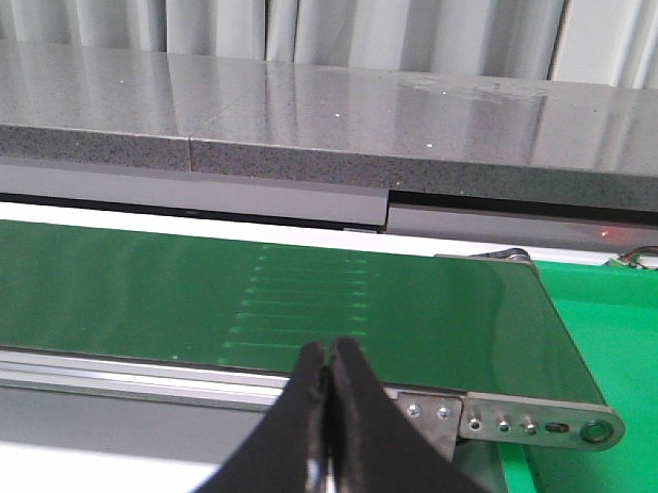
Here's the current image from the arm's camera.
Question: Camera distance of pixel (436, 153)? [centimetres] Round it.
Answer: 58 centimetres.

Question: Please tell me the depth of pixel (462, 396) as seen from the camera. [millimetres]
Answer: 275 millimetres.

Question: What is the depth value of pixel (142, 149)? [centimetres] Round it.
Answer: 58 centimetres.

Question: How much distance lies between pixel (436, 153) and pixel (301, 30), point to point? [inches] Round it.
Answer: 25 inches.

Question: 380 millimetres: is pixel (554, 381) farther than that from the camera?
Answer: No.

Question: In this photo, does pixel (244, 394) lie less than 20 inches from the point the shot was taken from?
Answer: Yes.

